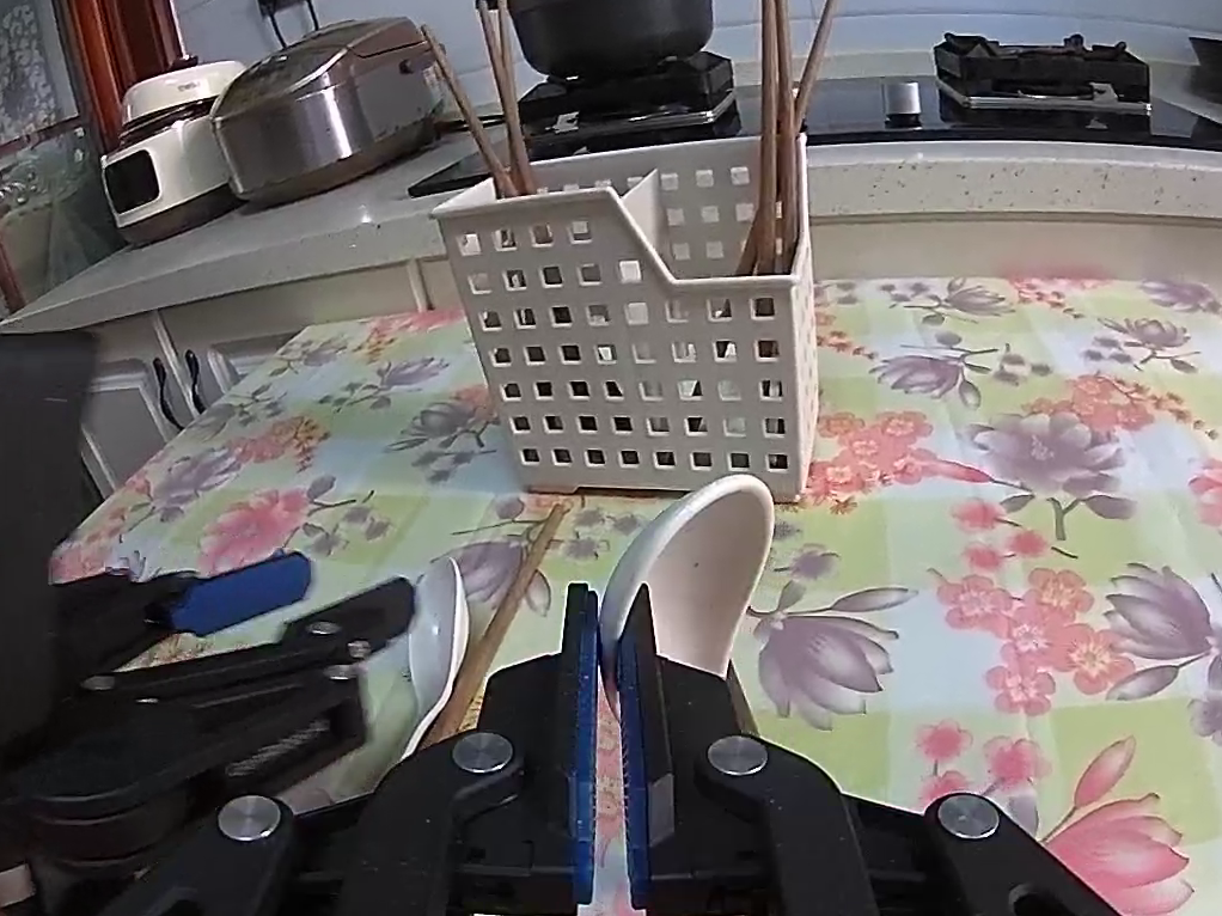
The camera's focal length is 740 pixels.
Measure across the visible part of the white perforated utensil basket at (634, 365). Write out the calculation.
Actual span ≈ 16.3 cm
Edge pixels: (616, 151), (641, 489)
Span in pixels = sqrt((641 - 616)^2 + (489 - 151)^2) = 339 px
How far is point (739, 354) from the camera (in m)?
0.290
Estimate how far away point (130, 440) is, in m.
0.916
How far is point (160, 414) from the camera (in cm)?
85.6
